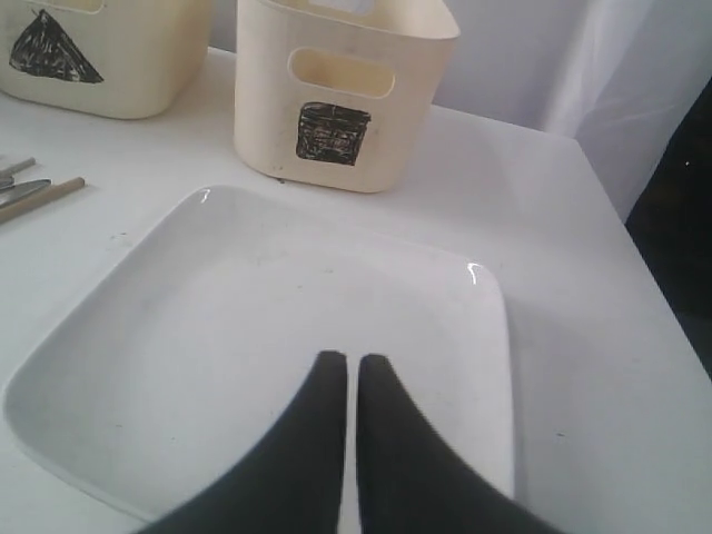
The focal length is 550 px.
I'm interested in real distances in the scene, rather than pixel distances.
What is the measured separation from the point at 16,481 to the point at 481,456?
22.5 centimetres

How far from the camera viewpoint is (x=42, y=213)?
0.381 meters

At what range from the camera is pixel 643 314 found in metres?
0.443

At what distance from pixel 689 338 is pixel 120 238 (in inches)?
17.36

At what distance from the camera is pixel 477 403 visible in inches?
12.86

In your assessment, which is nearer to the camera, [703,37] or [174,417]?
[174,417]

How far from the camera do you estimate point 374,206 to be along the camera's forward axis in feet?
1.584

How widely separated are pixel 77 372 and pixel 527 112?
0.685m

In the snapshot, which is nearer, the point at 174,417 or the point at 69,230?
the point at 174,417

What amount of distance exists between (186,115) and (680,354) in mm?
473

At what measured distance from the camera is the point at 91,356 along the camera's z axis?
29.9cm

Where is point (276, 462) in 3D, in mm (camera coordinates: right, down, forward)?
(-11, 30, 76)

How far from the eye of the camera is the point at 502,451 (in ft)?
0.983

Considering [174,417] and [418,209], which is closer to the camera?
[174,417]

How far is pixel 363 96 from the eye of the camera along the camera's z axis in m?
0.421

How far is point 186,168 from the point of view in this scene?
18.27 inches

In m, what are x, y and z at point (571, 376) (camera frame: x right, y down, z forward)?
(0.144, 0.088, 0.368)

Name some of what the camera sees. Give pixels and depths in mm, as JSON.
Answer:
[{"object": "square bin", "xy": [335, 100], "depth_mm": 424}, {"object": "white square plate", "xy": [257, 323], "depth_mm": 342}]
